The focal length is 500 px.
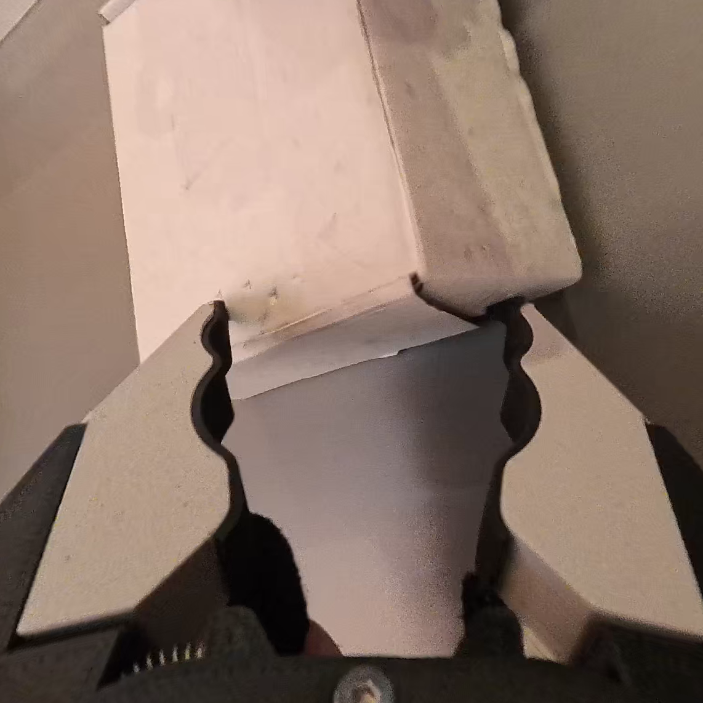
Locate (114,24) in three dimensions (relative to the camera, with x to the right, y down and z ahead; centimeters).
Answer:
(-9.1, -12.6, 19.7)

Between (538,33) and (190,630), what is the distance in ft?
0.62

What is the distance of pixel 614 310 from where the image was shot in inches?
5.56

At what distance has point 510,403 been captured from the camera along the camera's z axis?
0.355 feet

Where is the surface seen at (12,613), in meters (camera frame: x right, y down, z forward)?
(-0.041, 0.032, 0.062)

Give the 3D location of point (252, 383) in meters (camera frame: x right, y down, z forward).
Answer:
(-0.035, 0.012, 0.176)

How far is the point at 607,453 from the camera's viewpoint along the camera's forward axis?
0.08 metres

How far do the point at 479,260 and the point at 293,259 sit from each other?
0.05 m

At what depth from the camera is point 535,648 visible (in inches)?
2.71

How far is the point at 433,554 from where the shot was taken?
0.16 m

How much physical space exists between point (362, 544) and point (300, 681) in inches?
5.21

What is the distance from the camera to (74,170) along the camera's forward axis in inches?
11.89

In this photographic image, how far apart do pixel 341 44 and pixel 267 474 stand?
0.15 m

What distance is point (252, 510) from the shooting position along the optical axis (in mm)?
206

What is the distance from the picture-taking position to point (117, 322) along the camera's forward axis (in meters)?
0.27

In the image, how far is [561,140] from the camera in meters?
0.15
